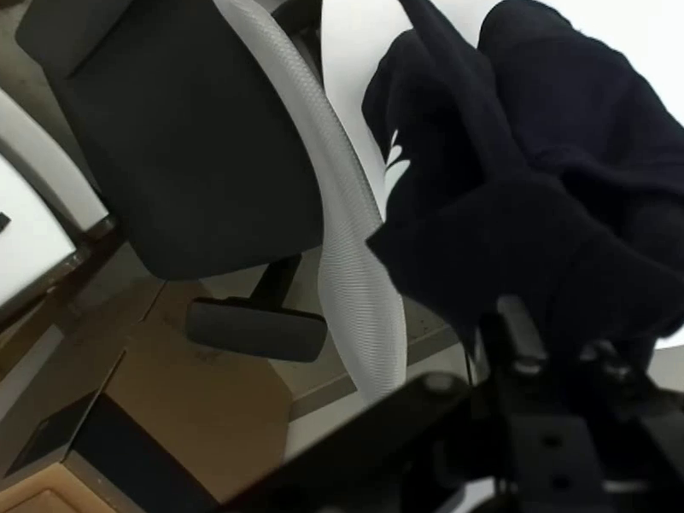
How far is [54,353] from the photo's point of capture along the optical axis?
1.624 meters

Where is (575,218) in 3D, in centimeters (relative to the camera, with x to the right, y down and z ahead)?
(6.4, -1.0, 16.7)

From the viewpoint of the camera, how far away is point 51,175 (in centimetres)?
121.2

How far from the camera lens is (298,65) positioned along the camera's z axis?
483 mm

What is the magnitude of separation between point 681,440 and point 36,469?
118.2 cm

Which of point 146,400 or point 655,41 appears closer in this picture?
point 655,41

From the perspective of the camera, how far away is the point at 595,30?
2.500ft

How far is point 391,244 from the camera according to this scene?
0.637ft

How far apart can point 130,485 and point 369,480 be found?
1202mm

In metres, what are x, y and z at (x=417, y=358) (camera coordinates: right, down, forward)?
(0.227, 0.306, 1.865)

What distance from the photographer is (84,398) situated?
1.250 meters

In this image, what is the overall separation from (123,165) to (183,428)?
1.937ft

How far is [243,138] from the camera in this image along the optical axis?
41.75 inches

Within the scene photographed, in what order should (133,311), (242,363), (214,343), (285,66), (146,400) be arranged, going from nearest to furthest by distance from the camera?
(285,66) → (214,343) → (146,400) → (133,311) → (242,363)

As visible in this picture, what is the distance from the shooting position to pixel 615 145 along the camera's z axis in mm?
209

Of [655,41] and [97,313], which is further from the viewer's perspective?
[97,313]

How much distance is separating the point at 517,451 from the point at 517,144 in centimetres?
13.0

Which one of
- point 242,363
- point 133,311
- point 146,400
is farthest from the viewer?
point 242,363

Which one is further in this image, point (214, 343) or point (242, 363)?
point (242, 363)

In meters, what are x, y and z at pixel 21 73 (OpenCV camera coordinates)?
(-0.749, -0.431, 1.591)

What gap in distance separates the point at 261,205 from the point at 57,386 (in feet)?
2.165

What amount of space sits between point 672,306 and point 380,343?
1.495ft

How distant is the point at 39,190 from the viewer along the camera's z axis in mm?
1205
